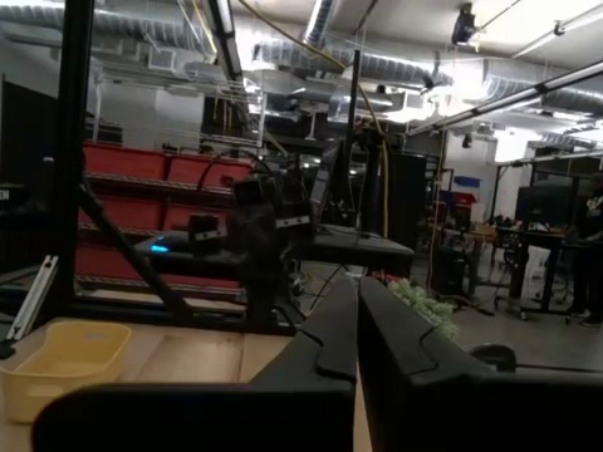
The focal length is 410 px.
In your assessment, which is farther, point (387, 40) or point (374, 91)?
point (374, 91)

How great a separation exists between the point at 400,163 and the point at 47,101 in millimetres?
3133

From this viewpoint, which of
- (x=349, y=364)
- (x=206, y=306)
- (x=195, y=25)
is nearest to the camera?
(x=349, y=364)

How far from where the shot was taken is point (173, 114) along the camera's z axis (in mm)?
4563

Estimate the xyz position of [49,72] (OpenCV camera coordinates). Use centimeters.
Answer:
(-241.2, -147.3, 393.9)

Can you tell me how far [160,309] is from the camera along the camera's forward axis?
30.55 inches

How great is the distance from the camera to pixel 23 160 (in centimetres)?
339.6

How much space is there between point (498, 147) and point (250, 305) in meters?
5.195

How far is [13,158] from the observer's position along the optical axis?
3.322 m

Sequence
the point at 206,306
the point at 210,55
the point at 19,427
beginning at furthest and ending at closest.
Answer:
1. the point at 210,55
2. the point at 206,306
3. the point at 19,427

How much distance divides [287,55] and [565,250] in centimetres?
368.4

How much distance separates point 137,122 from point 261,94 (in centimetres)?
140.3

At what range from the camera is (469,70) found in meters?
4.669

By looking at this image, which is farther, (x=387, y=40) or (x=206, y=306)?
(x=387, y=40)

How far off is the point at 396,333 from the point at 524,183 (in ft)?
18.928

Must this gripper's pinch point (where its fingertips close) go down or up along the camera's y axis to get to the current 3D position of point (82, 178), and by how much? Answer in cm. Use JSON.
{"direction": "up", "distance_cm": 10.0}

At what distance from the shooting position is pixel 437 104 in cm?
500.6

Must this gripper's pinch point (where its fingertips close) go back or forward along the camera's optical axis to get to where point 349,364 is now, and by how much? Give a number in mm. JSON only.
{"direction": "back", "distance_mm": 45}

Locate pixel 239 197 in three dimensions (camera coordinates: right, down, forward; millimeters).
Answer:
(-94, -43, 628)

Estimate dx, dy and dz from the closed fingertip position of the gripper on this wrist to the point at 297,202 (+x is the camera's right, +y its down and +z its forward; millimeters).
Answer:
(-19, -54, 505)

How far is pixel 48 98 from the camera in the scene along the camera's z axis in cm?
368.0

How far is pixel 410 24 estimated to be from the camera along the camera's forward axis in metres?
4.196

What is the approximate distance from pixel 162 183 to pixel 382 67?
3.236 meters

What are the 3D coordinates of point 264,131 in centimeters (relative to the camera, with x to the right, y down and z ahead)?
(-40.7, -104.6, 454.9)

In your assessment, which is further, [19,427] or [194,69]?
[194,69]

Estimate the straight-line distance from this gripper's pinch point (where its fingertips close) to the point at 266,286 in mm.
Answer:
664

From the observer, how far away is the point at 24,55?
12.579 ft
